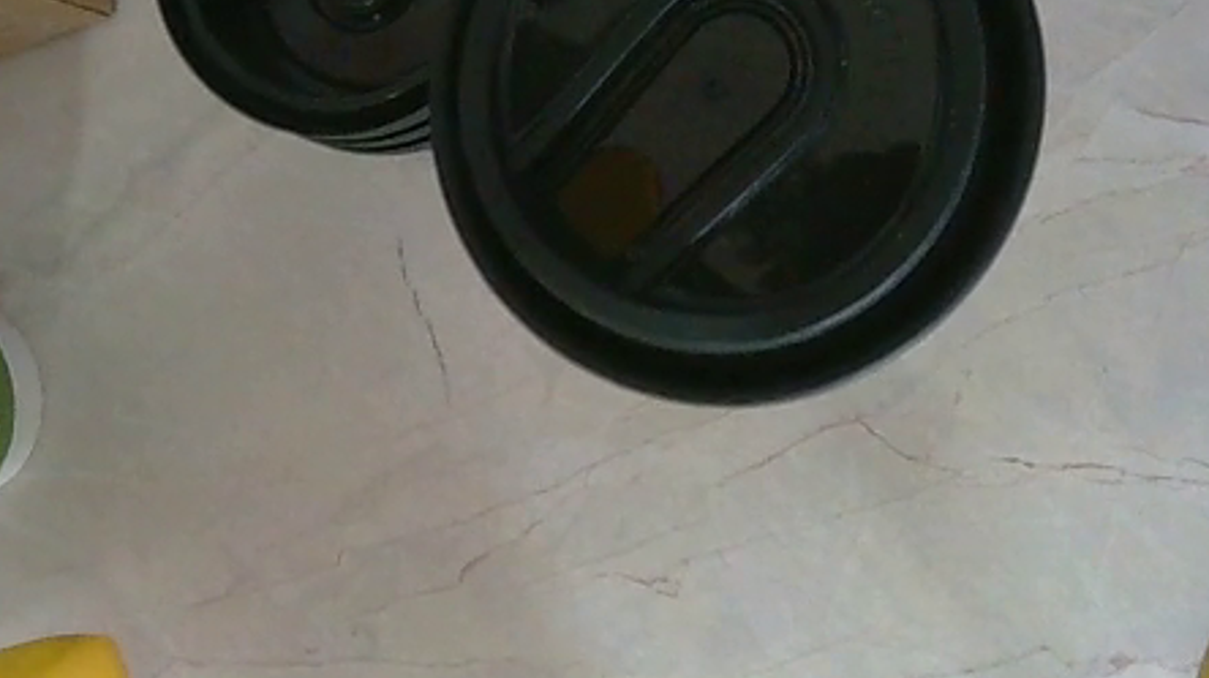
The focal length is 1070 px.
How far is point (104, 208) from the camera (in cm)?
30.0
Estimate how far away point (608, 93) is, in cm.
14.8
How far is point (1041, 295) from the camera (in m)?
0.251
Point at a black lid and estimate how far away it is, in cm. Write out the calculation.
Position in the image: (739, 93)
Edges: (470, 11), (1027, 182)
Span in the image = √((1027 - 470)² + (182 - 11)²) = 583 px
Real span ≈ 8.0 cm
Distance from the camera = focal length · real span / span in the image = 1070 · 8.0 / 583 = 14.7 cm
